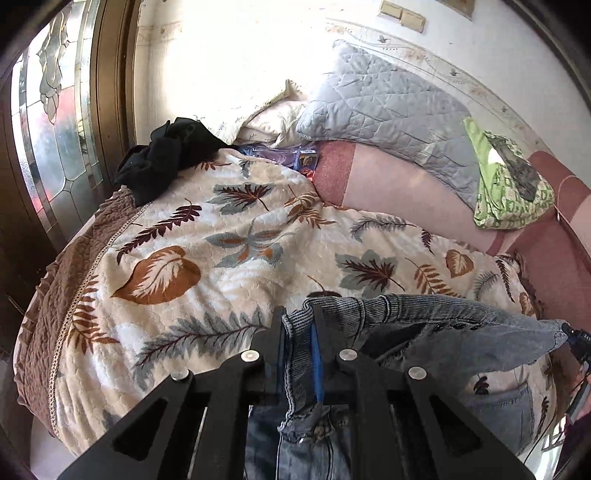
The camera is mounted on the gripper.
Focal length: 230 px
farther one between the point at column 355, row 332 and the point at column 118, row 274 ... the point at column 118, row 274
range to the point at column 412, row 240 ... 0.56 m
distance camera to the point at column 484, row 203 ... 0.50 m
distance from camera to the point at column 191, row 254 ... 0.36 m
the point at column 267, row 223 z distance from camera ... 0.45 m
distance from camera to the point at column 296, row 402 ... 0.10 m
